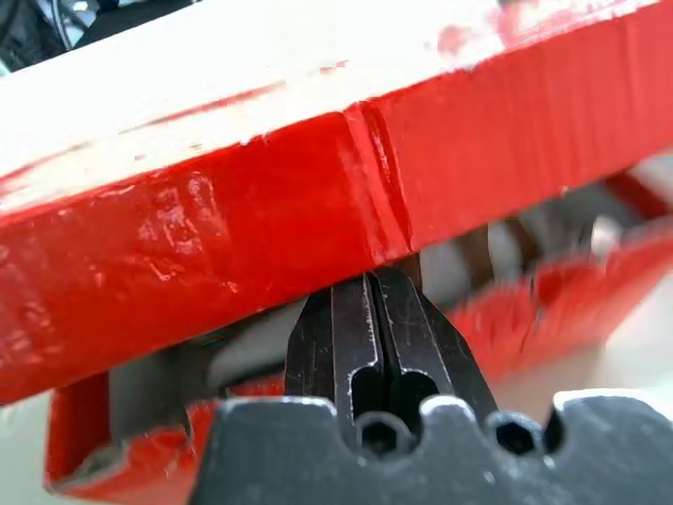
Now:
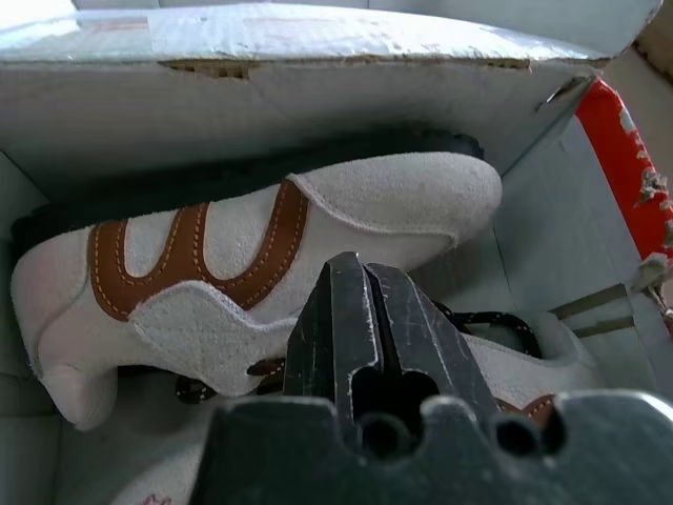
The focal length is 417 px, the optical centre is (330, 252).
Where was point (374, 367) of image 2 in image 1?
on the gripper
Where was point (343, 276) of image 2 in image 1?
on the gripper
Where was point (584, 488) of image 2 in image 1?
on the gripper
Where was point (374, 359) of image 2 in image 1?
on the gripper
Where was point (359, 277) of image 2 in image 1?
on the gripper
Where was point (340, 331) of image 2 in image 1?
on the gripper
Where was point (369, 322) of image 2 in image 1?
on the gripper
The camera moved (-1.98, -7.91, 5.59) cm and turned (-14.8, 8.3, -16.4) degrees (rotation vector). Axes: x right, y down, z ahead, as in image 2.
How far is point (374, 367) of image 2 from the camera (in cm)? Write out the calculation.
Same point in image 1: it moves with the camera, so can't triangulate
Depth ≈ 6.2 cm
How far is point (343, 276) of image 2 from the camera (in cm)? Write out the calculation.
Same point in image 1: it moves with the camera, so can't triangulate
Depth ≈ 8.2 cm
